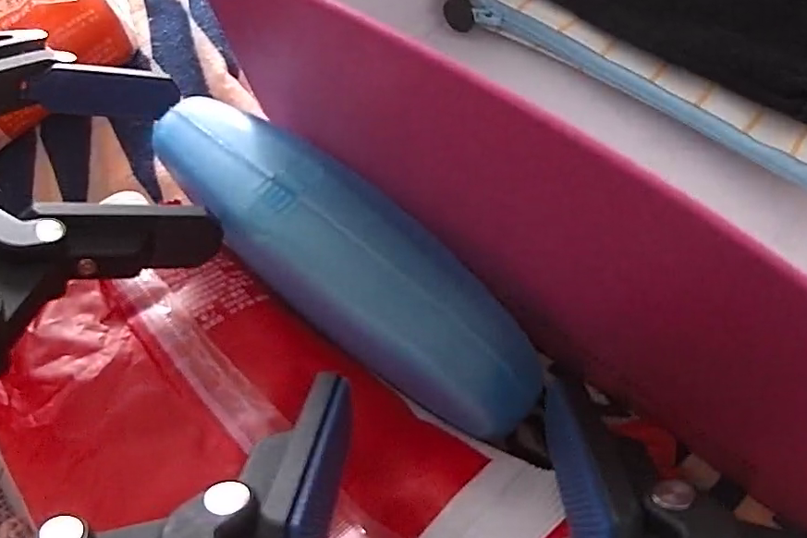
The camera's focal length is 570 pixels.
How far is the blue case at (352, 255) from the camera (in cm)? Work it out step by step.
Physical size ~ 3.7 cm
Endpoints: (302, 316), (395, 205)
Size in the image = sqrt((395 - 302)**2 + (316 - 205)**2) = 145 px
Distance = focal length * physical size / size in the image = 570 * 3.7 / 145 = 14.5 cm
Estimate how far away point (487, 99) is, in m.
0.089
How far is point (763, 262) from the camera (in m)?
0.069
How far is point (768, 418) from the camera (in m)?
0.097
